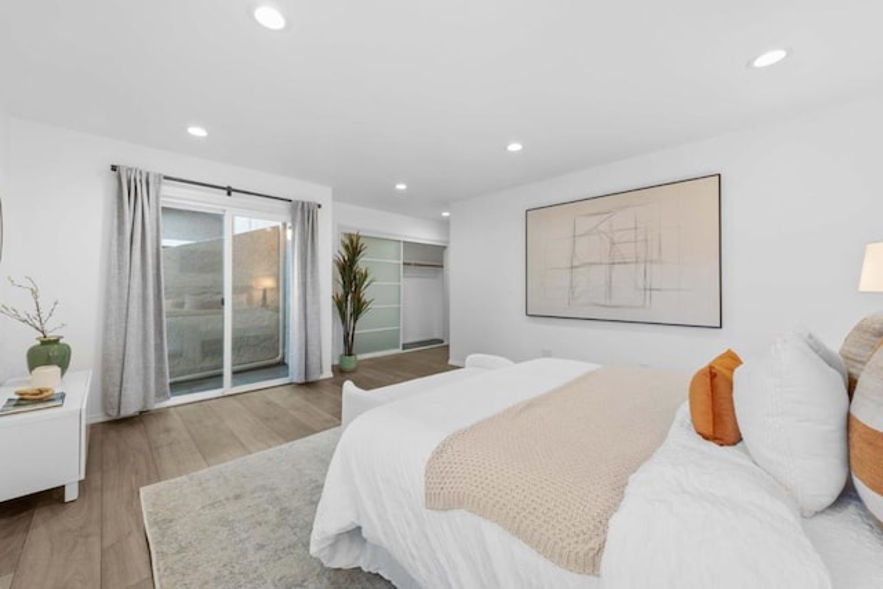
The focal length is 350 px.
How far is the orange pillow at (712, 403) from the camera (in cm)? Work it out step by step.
Endpoints: (726, 349), (725, 445)
Physical span ≈ 30.1 cm
Apparent span = √((726 - 725)² + (445 - 349)²) = 96 px
Depth = focal length · physical span / apparent span = 350 · 30.1 / 96 = 109.7 cm
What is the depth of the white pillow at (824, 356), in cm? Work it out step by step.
Endpoints: (801, 332), (848, 381)
Physical span ≈ 20.2 cm
Apparent span = √((848 - 801)² + (381 - 332)²) = 68 px
Depth = focal length · physical span / apparent span = 350 · 20.2 / 68 = 104.0 cm
